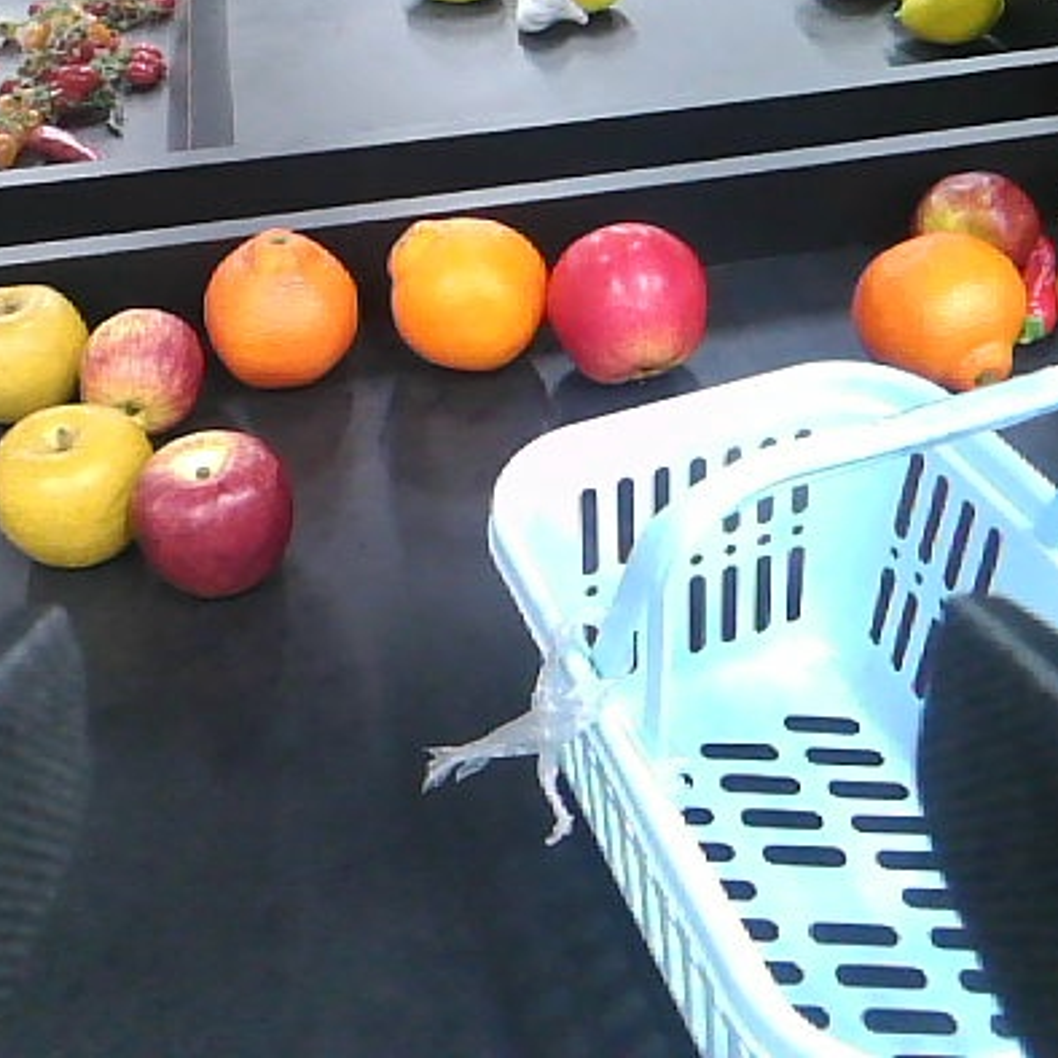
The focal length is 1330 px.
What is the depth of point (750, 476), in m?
0.359
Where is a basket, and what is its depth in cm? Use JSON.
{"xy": [739, 554], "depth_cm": 57.9}
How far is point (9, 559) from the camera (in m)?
0.691
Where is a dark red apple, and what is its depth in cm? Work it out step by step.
Pixel: (984, 205)
Edges: (926, 193), (1041, 231)
Apparent size = sqrt((1041 - 926)**2 + (231 - 193)**2) = 121 px
Real size ~ 7.3 cm
Depth = focal length * real size / apparent size = 1330 * 7.3 / 121 = 80.2 cm
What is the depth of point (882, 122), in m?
0.976
